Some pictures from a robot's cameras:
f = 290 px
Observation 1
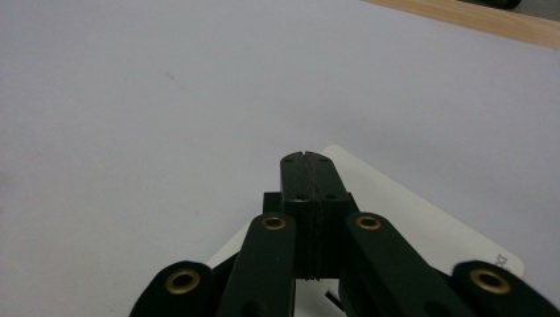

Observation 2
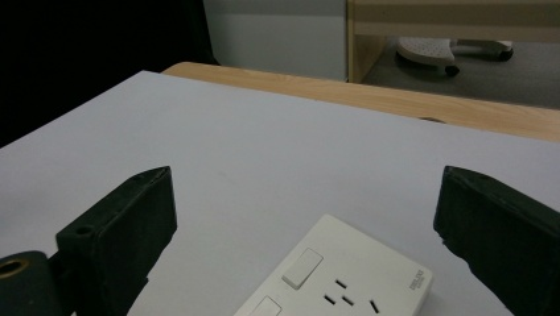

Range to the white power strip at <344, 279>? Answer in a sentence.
The white power strip at <344, 279> appears at a camera distance of 18.7 cm.

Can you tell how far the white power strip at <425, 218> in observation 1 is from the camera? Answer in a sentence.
From the lens, the white power strip at <425, 218> in observation 1 is about 11.0 cm away.

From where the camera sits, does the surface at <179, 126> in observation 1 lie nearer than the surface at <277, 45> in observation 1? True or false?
true

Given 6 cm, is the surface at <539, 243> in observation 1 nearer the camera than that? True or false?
false

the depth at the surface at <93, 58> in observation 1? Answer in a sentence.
The surface at <93, 58> in observation 1 appears at a camera distance of 22.3 cm.

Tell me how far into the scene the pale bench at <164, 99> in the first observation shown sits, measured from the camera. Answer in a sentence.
The estimated depth of the pale bench at <164, 99> in the first observation shown from the camera is 19.1 cm.

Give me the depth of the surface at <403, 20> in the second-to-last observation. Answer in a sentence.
The surface at <403, 20> in the second-to-last observation has a depth from the camera of 24.6 cm.

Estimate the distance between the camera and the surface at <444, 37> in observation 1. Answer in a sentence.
From the look of it, the surface at <444, 37> in observation 1 is 22.7 cm from the camera.

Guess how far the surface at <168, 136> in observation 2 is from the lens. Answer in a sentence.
Along the camera's viewing axis, the surface at <168, 136> in observation 2 is 39.5 cm out.

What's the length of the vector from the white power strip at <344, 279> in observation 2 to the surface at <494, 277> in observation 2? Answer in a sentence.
The direct distance between the white power strip at <344, 279> in observation 2 and the surface at <494, 277> in observation 2 works out to 12.4 cm.

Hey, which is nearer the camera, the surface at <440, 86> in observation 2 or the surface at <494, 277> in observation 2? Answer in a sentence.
Of the surface at <440, 86> in observation 2 and the surface at <494, 277> in observation 2, the shallower in depth is the surface at <494, 277> in observation 2.

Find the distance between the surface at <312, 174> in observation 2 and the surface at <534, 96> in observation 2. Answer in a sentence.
As the crow flies, the surface at <312, 174> in observation 2 to the surface at <534, 96> in observation 2 is 155.2 cm.

